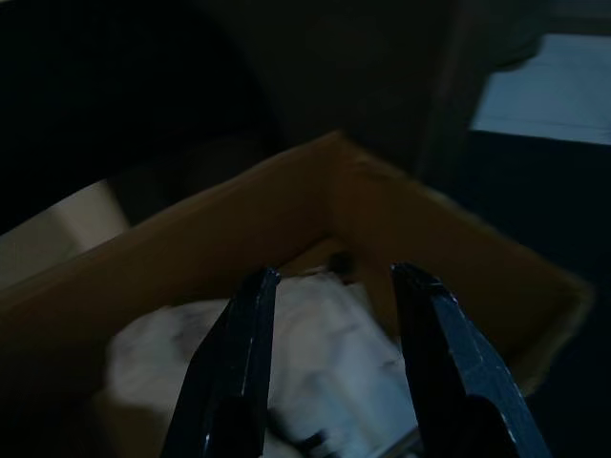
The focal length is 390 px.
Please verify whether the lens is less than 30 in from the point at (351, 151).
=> Yes
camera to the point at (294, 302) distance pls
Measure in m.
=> 0.393 m
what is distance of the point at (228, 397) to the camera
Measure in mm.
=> 67 mm
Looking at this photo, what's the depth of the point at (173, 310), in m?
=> 0.378 m
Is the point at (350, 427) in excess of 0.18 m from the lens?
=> Yes
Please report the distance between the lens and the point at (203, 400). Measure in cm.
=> 6.7 cm
